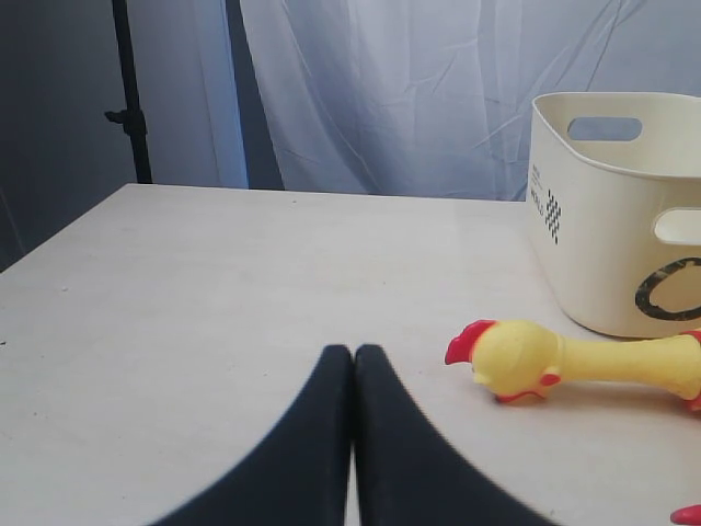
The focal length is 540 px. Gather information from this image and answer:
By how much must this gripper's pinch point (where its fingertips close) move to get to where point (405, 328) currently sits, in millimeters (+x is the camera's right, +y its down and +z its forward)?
(46, 44, 336)

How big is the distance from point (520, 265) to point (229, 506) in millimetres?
516

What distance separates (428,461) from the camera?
73mm

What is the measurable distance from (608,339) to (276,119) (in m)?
0.697

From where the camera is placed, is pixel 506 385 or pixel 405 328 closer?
pixel 506 385

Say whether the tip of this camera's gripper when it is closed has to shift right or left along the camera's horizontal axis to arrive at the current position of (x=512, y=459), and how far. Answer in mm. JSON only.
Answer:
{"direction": "right", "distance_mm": 100}

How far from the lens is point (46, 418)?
37.5cm

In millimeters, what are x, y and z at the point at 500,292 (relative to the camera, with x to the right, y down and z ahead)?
(139, 50, 500)

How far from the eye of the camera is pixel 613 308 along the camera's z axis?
421 millimetres

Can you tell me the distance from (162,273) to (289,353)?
187 mm

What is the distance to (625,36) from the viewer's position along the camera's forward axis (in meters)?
0.718

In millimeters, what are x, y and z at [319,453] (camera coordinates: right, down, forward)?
(-4, 30, 75)

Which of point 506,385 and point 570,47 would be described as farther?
point 570,47

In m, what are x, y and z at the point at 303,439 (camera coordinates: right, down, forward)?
(-0.007, 0.029, 0.079)

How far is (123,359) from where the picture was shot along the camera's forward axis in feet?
1.402

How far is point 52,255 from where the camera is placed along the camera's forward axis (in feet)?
1.900

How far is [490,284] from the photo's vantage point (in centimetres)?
51.4

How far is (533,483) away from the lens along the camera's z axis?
323 millimetres

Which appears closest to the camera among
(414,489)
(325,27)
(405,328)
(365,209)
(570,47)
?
(414,489)

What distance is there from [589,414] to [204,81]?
0.911 meters

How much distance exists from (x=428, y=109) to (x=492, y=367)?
21.26 inches

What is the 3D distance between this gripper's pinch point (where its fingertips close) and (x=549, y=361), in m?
0.272

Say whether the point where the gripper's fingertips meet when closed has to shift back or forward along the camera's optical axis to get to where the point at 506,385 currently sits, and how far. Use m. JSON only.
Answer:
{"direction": "forward", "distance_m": 0.241}

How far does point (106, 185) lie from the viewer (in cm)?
109.2

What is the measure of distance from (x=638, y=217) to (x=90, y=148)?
0.994 metres

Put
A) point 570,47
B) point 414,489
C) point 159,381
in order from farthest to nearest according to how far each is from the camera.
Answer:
point 570,47
point 159,381
point 414,489
